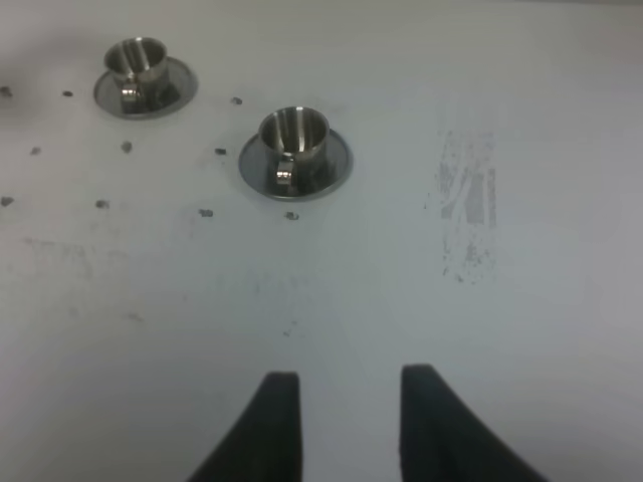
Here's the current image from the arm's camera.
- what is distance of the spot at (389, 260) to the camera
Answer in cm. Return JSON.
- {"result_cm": 45.4}
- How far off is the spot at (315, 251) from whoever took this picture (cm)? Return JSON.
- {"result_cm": 46.3}
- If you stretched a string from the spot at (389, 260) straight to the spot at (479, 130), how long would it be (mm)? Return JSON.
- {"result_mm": 173}
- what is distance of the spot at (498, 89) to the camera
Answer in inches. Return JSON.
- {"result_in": 22.9}
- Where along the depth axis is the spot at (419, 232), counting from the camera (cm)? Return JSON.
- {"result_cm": 47.1}
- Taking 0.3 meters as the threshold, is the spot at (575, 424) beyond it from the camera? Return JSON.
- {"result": true}
